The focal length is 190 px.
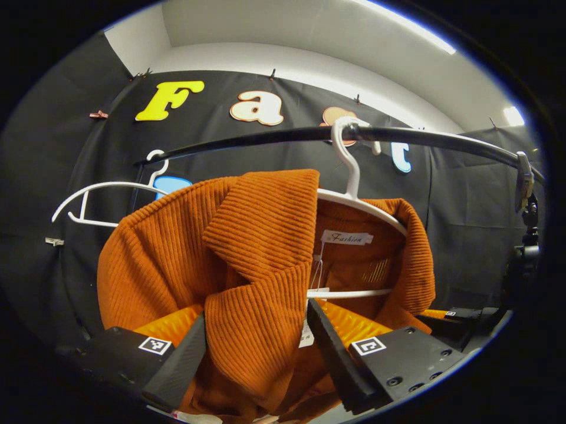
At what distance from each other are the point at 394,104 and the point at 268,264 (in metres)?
1.784

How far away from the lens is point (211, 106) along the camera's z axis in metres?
0.683

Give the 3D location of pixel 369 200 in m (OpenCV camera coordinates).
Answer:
(0.089, -0.013, 0.177)

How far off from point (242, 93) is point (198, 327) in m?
0.977

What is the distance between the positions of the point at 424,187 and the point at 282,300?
1.117 m

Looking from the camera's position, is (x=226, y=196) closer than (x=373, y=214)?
Yes

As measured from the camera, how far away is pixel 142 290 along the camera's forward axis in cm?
10.1

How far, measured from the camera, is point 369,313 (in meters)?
0.175

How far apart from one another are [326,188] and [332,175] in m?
0.074

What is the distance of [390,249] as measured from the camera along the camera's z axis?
183mm

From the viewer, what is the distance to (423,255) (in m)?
0.146

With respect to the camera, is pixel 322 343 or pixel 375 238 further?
pixel 375 238

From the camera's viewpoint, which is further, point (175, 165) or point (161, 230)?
point (175, 165)

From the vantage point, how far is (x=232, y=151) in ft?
2.253

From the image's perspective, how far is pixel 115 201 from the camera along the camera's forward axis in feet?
1.839

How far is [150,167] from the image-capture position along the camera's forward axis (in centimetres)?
60.3

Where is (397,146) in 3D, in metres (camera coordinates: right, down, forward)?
(0.640, -0.407, 0.839)

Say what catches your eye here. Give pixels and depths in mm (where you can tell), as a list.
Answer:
- clamp (525,184)
- black rail (253,139): 215 mm
- empty white hanger (97,185)
- orange corduroy jacket (252,235): 113 mm
